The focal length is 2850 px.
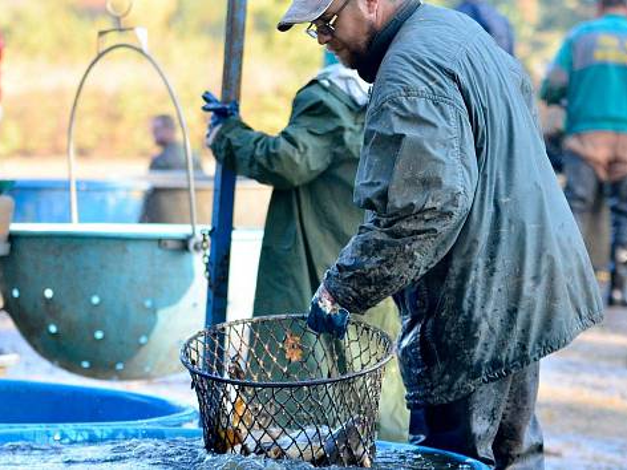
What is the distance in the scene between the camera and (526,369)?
742cm

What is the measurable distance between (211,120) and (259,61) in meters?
43.6

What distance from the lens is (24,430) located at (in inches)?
278

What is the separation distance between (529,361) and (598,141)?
1391cm

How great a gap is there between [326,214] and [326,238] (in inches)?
3.4

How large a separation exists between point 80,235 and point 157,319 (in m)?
0.46

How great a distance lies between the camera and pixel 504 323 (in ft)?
23.2

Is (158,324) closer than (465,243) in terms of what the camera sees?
No

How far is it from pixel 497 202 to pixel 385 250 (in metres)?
0.47

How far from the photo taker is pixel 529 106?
7636 millimetres

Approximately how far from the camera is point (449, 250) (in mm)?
6940

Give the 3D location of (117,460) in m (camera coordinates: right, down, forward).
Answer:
(-0.45, 0.52, 6.58)

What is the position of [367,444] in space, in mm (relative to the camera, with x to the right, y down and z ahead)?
(120, 468, 6376)

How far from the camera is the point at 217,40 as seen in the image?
2298 inches

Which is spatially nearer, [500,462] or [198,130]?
[500,462]

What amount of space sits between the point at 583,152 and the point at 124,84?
34.5m

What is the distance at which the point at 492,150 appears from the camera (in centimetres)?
695

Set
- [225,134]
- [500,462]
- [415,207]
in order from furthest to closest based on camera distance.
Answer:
1. [225,134]
2. [500,462]
3. [415,207]

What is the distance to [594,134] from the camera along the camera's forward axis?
20844 millimetres

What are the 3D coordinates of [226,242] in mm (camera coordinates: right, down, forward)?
(-304, 26, 9962)

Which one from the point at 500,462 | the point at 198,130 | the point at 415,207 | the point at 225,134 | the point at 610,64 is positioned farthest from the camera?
the point at 198,130

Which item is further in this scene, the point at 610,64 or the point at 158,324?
the point at 610,64

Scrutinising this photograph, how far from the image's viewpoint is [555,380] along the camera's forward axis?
15.9m
